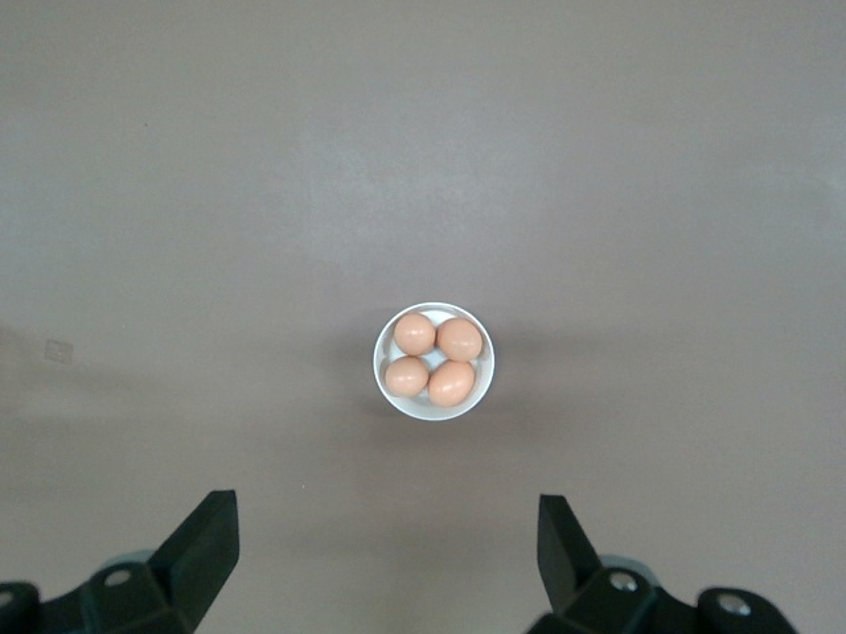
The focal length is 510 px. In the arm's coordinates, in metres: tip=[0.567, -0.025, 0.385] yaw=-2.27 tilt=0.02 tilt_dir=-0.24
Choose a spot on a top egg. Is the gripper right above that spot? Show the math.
Top egg: pixel (413, 330)
Where the gripper would land: (415, 346)
Error right in the image ≈ -0.002 m
Error up in the image ≈ 0.015 m
Image right, in the arm's axes = (cos(yaw), sin(yaw)) = (cos(-2.27), sin(-2.27)) = (-0.644, -0.765)
Image up, in the arm's axes = (-sin(yaw), cos(yaw)) = (0.765, -0.644)
Move = error right · image right + error up · image up = -0.002 · (-0.644, -0.765) + 0.015 · (0.765, -0.644) = (0.013, -0.008) m
New position = tip + move = (0.567, -0.025) + (0.013, -0.008) = (0.580, -0.033) m
Length of the move = √(0.013² + (-0.008)²) = 0.015 m
Lined up (within 0.02 m)? 0.015 < 0.02, so yes
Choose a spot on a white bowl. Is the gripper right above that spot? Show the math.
White bowl: pixel (418, 408)
Where the gripper would land: (415, 346)
Error right in the image ≈ 0.001 m
Error up in the image ≈ -0.067 m
Image right, in the arm's axes = (cos(yaw), sin(yaw)) = (cos(-2.27), sin(-2.27)) = (-0.644, -0.765)
Image up, in the arm's axes = (-sin(yaw), cos(yaw)) = (0.765, -0.644)
Move = error right · image right + error up · image up = 0.001 · (-0.644, -0.765) + (-0.067) · (0.765, -0.644) = (-0.052, 0.042) m
New position = tip + move = (0.567, -0.025) + (-0.052, 0.042) = (0.515, 0.017) m
Length of the move = √((-0.052)² + 0.042²) = 0.067 m
Lined up (within 0.02 m)? 0.067 ≥ 0.02, so no
